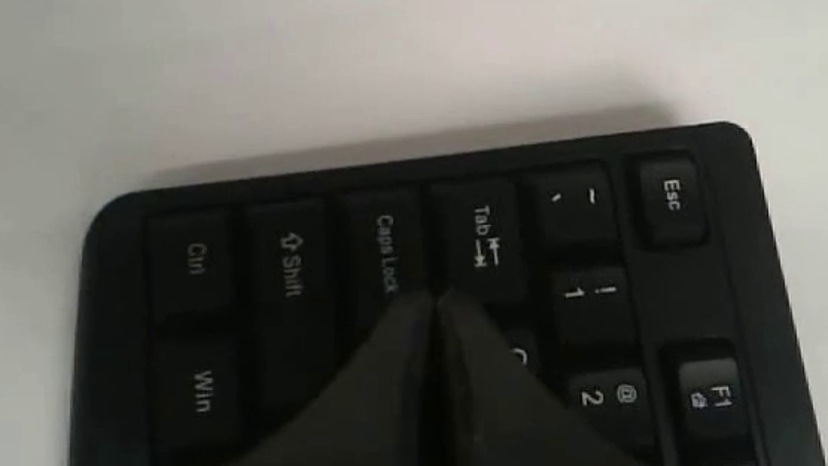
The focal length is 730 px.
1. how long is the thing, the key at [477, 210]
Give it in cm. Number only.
2.4
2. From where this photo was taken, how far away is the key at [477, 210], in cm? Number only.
14.5
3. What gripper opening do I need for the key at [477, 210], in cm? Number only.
1.5
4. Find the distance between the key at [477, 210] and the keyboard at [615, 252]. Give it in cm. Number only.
2.8
